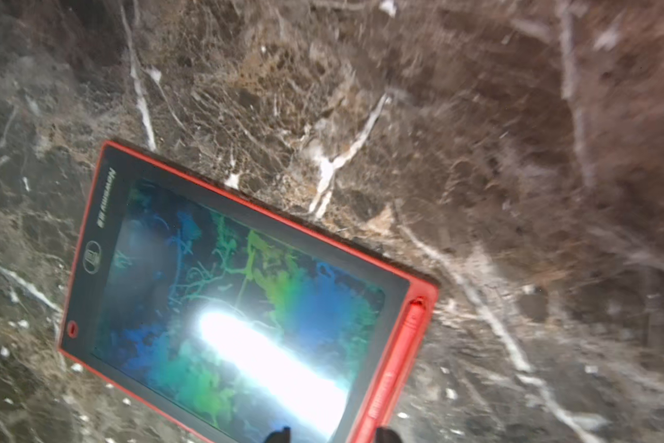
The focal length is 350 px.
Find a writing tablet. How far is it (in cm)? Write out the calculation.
Pixel: (240, 275)
Edges: (73, 261), (395, 404)
Span in pixels = √((395 - 73)² + (404 - 261)²) = 352 px
Physical span ≈ 22.8 cm
Distance from the camera = focal length × physical span / span in pixels = 350 × 22.8 / 352 = 22.7 cm
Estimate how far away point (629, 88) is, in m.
0.16
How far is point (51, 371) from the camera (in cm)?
26.0
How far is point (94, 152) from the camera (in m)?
0.23
